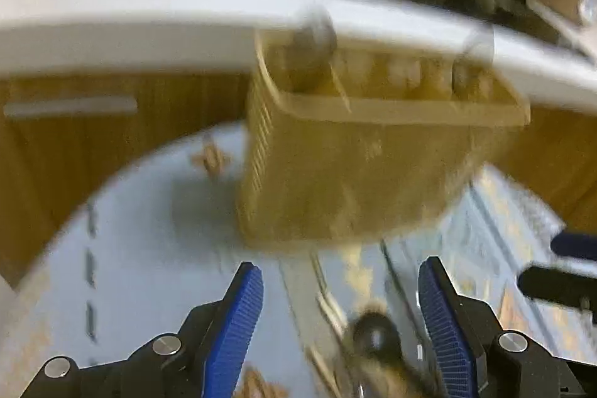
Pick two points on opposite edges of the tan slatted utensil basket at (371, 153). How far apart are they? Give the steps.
Actual size ≈ 14.8 cm
Opposite edges: (373, 238), (396, 45)
Size in pixels = √((396 - 373)² + (238 - 45)²) = 194 px
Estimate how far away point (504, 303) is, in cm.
30.9
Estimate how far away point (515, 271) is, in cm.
33.8
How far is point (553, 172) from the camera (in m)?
0.737
